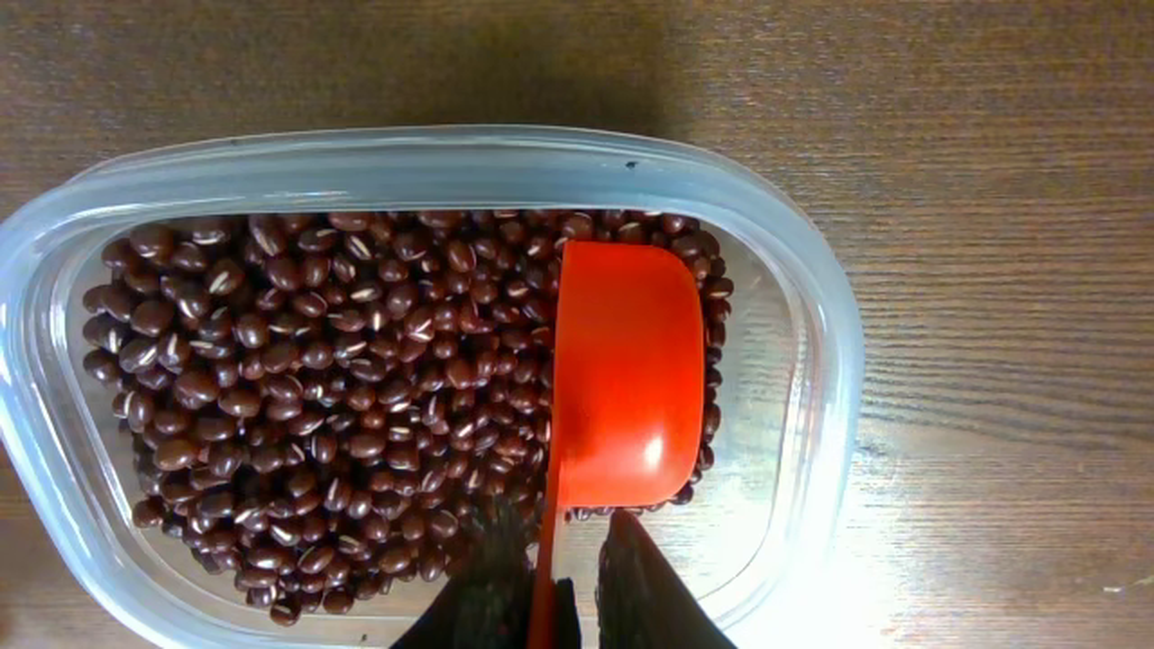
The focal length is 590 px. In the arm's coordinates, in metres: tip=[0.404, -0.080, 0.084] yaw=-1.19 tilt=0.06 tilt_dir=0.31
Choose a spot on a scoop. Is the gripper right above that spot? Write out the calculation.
Scoop: pixel (631, 350)
Spot straight below the gripper: (571, 476)
Offset right in the image ≈ 0.011 m
Offset up in the image ≈ 0.022 m
Image right, in the arm's axes = (cos(yaw), sin(yaw)) = (cos(-1.19), sin(-1.19)) = (0.372, -0.928)
Image up, in the arm's axes = (-sin(yaw), cos(yaw)) = (0.928, 0.372)
Move = offset right × image right + offset up × image up = 0.011 × (0.372, -0.928) + 0.022 × (0.928, 0.372) = (0.025, -0.002) m
Goal = tip + move = (0.404, -0.080) + (0.025, -0.002) = (0.429, -0.082) m
Length of the move = √(0.025² + (-0.002)²) = 0.025 m
Lined up (within 0.02 m)? 0.025 ≥ 0.02, so no
